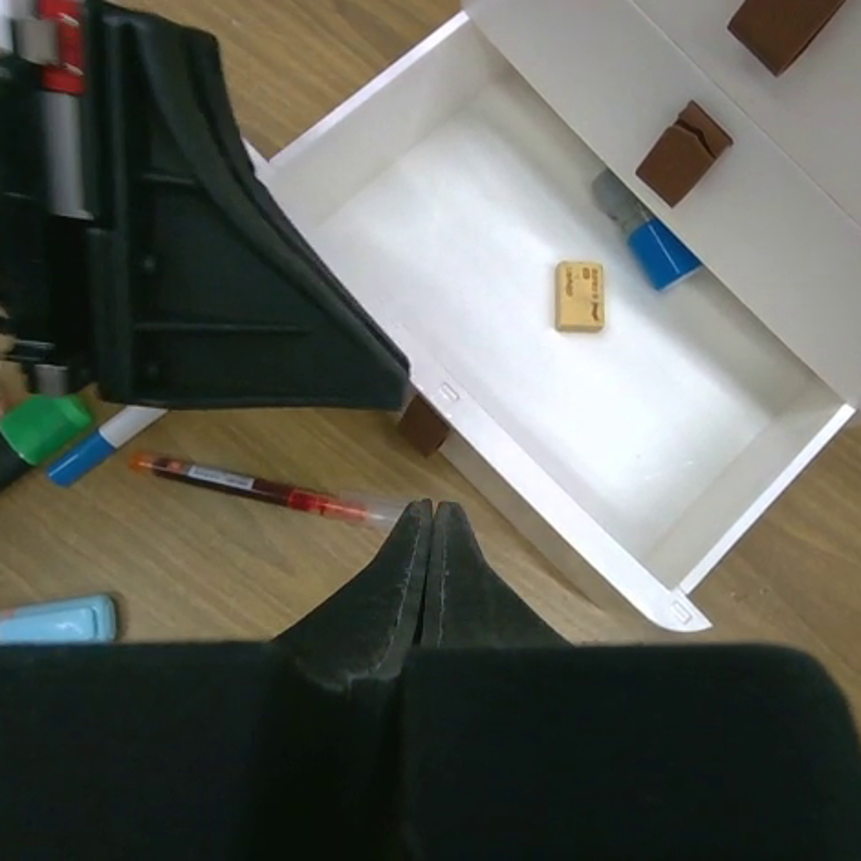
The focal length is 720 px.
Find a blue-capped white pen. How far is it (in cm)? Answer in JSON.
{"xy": [127, 422], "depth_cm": 33.5}
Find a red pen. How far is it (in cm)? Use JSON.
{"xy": [352, 508], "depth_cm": 33.9}
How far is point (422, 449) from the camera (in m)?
0.317
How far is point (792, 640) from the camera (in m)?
0.355
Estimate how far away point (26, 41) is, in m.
0.158
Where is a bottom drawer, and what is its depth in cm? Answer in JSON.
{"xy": [632, 444], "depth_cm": 35.5}
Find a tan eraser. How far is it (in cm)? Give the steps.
Pixel: (579, 279)
Edges: (579, 262), (579, 330)
Apparent size = 330 - 262 = 68 px
Real size: about 3.4 cm
Distance = focal length * real size / apparent size = 720 * 3.4 / 68 = 36.0 cm
